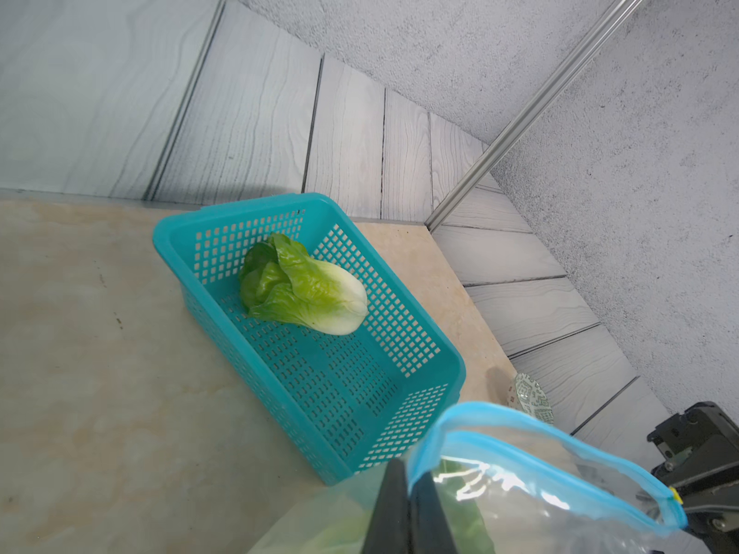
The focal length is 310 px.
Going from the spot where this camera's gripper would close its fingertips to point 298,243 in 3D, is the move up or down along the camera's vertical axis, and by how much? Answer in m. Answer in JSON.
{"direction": "up", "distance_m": 0.094}

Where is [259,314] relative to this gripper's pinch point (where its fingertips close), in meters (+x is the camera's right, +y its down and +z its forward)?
(-0.132, -0.014, 0.273)

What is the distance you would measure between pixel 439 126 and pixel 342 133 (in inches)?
8.52

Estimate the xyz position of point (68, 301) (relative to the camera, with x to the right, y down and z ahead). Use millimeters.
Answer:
(-289, 24, 330)

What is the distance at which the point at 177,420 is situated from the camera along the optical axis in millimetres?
318

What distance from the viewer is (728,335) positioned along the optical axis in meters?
0.499

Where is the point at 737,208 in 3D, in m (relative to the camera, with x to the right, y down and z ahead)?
(0.638, -0.114, 0.482)

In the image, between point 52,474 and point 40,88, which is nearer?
point 52,474

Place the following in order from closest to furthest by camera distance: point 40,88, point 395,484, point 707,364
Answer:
point 395,484
point 40,88
point 707,364

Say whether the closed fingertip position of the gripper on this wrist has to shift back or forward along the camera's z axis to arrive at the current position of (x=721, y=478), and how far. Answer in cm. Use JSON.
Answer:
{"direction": "forward", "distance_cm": 10.2}

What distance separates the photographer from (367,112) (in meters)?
0.521

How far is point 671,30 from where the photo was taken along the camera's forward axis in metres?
0.532

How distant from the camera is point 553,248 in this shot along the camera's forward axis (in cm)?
69.3

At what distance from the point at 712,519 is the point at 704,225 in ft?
1.786

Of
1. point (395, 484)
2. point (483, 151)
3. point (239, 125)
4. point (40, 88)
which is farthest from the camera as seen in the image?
point (483, 151)

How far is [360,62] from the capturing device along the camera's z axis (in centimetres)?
45.6

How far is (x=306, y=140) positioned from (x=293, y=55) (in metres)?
0.111

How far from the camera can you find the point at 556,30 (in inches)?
21.88

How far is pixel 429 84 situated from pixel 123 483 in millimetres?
622

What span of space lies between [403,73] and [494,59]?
0.188 metres

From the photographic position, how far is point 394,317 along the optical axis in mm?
472

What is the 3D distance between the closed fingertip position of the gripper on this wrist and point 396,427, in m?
0.338

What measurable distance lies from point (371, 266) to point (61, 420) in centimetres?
34.6

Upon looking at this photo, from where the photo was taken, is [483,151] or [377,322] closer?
[377,322]

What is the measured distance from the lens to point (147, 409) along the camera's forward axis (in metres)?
0.312

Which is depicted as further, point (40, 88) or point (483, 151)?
point (483, 151)

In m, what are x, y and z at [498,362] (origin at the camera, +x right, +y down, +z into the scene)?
(0.301, 0.187, 0.684)
